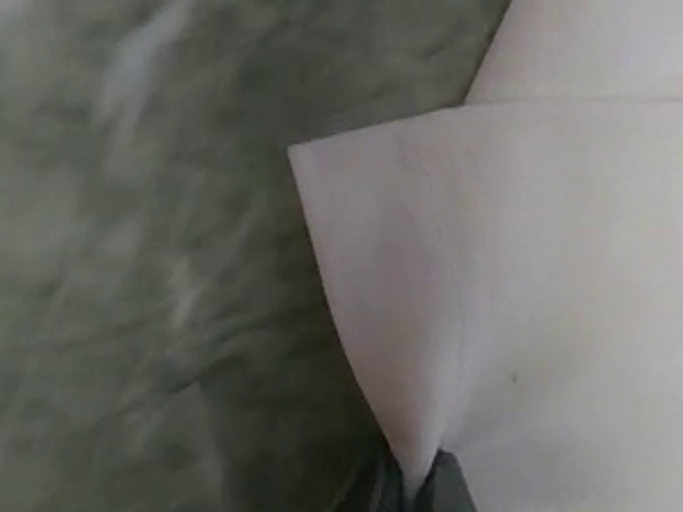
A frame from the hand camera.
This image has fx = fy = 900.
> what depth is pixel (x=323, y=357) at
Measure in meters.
approx. 0.142 meters
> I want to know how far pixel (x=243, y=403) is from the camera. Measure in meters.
approx. 0.141 meters
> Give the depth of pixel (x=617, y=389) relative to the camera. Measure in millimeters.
approx. 155 millimeters
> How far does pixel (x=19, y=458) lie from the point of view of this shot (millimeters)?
approx. 134 millimeters
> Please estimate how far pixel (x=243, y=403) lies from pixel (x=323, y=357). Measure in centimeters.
approx. 1.4 centimeters
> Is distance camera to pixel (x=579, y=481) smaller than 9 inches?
yes
